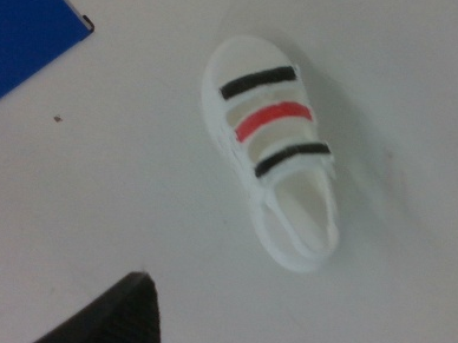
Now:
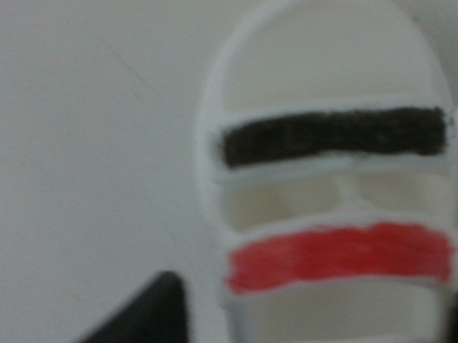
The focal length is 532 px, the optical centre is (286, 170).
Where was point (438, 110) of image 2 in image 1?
[290, 66]
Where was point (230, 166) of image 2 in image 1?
[226, 99]
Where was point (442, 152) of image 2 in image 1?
[295, 79]
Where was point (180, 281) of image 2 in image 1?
on the gripper
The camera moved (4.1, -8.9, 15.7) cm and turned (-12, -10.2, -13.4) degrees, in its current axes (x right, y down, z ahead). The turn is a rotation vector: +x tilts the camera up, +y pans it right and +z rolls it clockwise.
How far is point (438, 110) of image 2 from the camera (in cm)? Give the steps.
In image 1: (290, 66)
Lens distortion: small
With the camera's turn undone = (290, 66) rotated by (12, 10.2, 13.4) degrees = (429, -44)
Shift in y = -44 - 110 = -154 px
Pixels from centre = -44 - 170 = -214 px
Depth = (focal length * move down - pixels from centre * move ahead) / shift = (532 * (-8.9) - (-214) * 15.7) / (-154) = (-4734.8 - (-3359.8)) / (-154) = -1375 / (-154) = 8.9 cm
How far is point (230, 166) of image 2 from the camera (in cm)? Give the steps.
In image 1: (226, 99)
Lens distortion: small
With the camera's turn undone = (226, 99) rotated by (12, 10.2, 13.4) degrees = (352, -20)
Shift in y = -20 - 166 = -186 px
Pixels from centre = -20 - 170 = -190 px
Depth = (focal length * move down - pixels from centre * move ahead) / shift = (532 * (-8.9) - (-190) * 15.7) / (-186) = (-4734.8 - (-2983)) / (-186) = -1751.8 / (-186) = 9.4 cm
